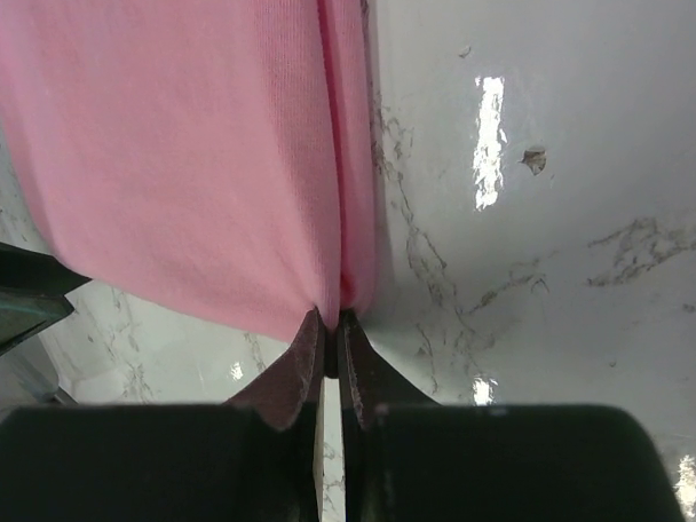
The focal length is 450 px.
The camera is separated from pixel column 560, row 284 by 10.3 cm.
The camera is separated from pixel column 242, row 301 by 17.5 cm.
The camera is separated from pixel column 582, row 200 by 9.3 cm.
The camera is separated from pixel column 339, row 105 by 11.6 cm.
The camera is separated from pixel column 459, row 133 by 10.4 cm.
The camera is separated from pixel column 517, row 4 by 8.6 cm.
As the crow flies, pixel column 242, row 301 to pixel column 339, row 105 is 9.0 cm.
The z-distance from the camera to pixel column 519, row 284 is 10.9 cm.
